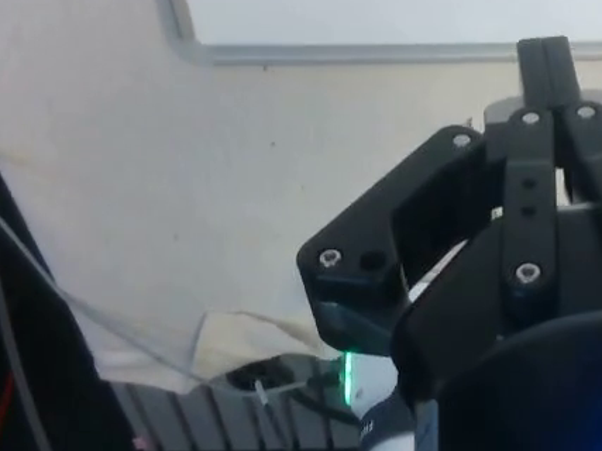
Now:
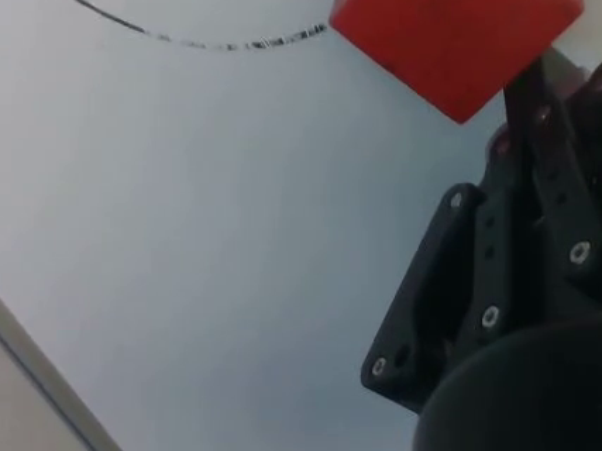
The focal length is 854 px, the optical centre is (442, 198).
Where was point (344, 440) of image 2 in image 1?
out of view
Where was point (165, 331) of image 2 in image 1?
out of view
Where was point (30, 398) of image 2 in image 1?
out of view
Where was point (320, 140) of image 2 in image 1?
out of view
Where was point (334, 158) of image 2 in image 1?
out of view
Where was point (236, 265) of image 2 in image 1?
out of view
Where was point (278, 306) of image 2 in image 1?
out of view
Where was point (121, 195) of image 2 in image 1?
out of view
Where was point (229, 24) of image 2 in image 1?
out of view
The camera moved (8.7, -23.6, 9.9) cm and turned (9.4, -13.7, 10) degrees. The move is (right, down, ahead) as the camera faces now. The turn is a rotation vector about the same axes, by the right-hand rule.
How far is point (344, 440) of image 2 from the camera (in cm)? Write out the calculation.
Match in image 1: out of view, so can't triangulate
Depth ≈ 41.9 cm
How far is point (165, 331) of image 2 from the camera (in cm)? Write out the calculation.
Match in image 1: out of view, so can't triangulate
Depth ≈ 37.9 cm
